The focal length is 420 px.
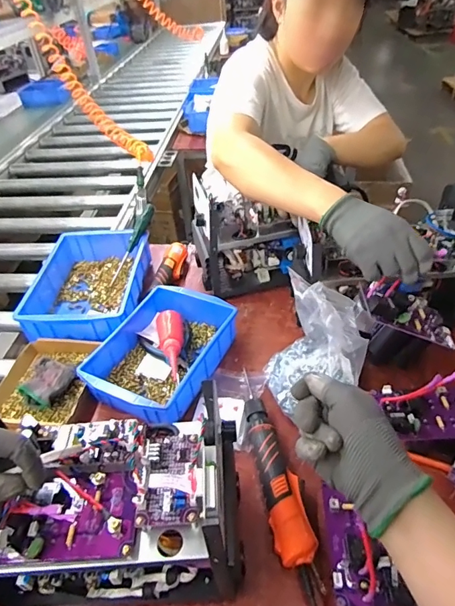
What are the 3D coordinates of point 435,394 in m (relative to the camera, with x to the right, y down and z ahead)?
(0.302, 0.133, 0.612)

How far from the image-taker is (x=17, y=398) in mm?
708

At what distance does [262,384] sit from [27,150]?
183.5 centimetres

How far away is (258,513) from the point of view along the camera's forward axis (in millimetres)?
554

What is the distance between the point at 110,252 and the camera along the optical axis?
1.038 meters

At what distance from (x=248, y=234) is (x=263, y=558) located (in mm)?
541

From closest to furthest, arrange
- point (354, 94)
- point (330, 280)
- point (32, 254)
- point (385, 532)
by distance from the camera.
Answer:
point (385, 532) → point (330, 280) → point (354, 94) → point (32, 254)

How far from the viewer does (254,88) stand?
0.815 m

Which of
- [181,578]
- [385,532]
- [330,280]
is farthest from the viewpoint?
[330,280]

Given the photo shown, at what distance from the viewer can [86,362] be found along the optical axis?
68.4 cm

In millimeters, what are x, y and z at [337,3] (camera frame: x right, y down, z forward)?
(198, -541, 758)

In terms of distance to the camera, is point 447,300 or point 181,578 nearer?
point 181,578

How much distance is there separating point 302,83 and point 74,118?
5.784ft

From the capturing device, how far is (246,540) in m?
0.533

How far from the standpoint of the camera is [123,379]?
0.724m

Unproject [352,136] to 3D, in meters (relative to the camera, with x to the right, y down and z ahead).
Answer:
(0.261, -0.347, 0.878)

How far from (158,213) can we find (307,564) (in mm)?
2096

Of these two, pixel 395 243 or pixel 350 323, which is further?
pixel 350 323

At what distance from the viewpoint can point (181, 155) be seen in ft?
5.970

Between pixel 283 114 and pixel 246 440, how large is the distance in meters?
0.697

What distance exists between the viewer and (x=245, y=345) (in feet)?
2.601

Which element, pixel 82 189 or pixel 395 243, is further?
pixel 82 189

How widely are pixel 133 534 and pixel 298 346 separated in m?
0.394
